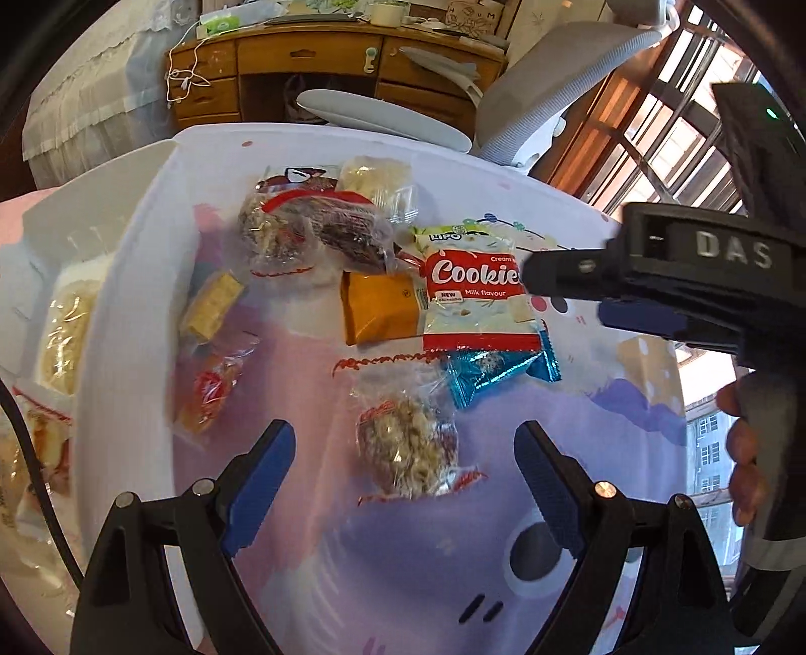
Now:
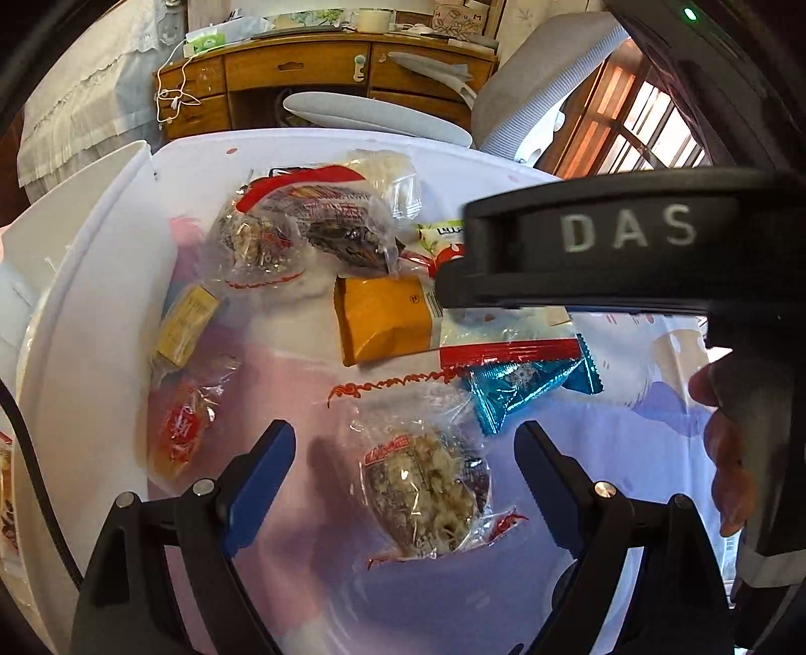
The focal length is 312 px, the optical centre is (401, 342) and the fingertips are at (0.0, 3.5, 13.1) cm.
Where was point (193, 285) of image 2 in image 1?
[222, 272]
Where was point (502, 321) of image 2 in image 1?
[476, 316]
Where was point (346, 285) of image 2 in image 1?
[350, 279]
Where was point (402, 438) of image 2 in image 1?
[389, 402]
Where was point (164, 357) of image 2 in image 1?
[197, 332]
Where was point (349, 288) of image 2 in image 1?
[352, 281]
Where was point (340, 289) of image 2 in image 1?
[345, 282]
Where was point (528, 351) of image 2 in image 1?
[496, 342]
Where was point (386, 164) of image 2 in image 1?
[390, 173]
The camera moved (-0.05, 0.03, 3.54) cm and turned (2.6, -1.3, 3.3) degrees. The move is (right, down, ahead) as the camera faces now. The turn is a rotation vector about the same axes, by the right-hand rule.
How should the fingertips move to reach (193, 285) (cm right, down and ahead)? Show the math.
Same point in image 1: (222, 272)
Lens distortion: too large to triangulate
Depth by eye ≈ 13.7 cm
Right of the camera ≈ -11.1 cm
Down from the camera ≈ -3.0 cm
From the fingertips = (right, down, depth) - fingertips = (-11.1, -3.0, 13.7) - (0.0, 3.5, 13.1) = (-11.1, -6.5, 0.6) cm
Is that point where the fingertips would close? no
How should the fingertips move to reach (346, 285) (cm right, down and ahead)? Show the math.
Same point in image 1: (350, 279)
Lens distortion: too large to triangulate
Depth by eye ≈ 16.0 cm
Right of the camera = (x - centre x) · depth / focal length = (346 - 401) · 16.0 / 312 = -2.8 cm
Down from the camera = (y - centre y) · depth / focal length = (285 - 342) · 16.0 / 312 = -2.9 cm
From the fingertips = (right, down, depth) - fingertips = (-2.8, -2.9, 16.0) - (0.0, 3.5, 13.1) = (-2.8, -6.4, 2.9) cm
Is that point where the fingertips would close? no
